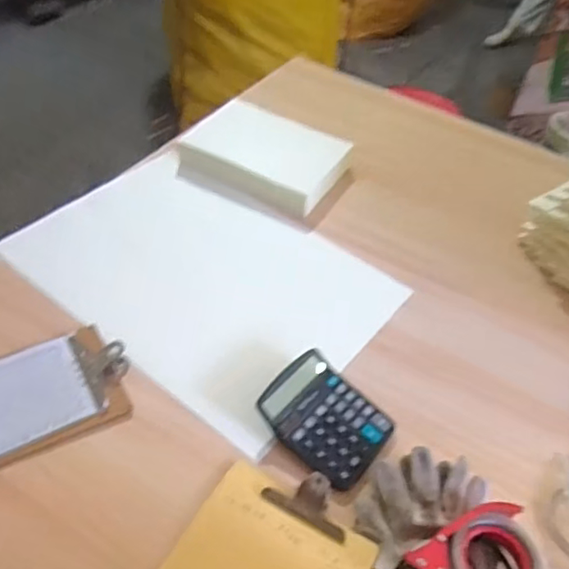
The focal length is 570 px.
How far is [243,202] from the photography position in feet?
3.25

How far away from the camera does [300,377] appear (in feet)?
2.33

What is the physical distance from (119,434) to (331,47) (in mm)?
2174

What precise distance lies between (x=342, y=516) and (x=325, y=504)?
2.1cm

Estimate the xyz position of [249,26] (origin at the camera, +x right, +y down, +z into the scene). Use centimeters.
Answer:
(-13.8, -102.5, 228.5)

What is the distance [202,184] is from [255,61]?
1.55m

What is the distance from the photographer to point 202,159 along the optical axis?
3.309 feet

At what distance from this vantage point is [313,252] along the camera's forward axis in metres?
0.93

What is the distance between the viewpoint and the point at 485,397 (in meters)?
0.77

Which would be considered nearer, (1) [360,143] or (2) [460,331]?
(2) [460,331]

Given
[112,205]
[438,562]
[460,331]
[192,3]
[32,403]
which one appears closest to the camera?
[438,562]

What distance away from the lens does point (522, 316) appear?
868 millimetres

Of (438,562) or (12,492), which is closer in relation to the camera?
(438,562)

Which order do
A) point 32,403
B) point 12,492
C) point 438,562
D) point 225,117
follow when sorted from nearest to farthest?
point 438,562 → point 12,492 → point 32,403 → point 225,117

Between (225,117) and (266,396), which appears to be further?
(225,117)

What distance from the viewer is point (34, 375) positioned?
0.69 m

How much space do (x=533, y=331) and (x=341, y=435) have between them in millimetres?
363

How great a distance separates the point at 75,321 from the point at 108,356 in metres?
0.10

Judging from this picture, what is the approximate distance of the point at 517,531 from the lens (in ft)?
1.86

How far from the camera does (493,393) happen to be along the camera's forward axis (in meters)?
0.78

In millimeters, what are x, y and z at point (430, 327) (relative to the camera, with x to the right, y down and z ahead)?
(214, 63, 839)

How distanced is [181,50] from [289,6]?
0.46 meters

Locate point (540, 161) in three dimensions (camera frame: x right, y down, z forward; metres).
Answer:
(0.481, -0.230, 1.079)
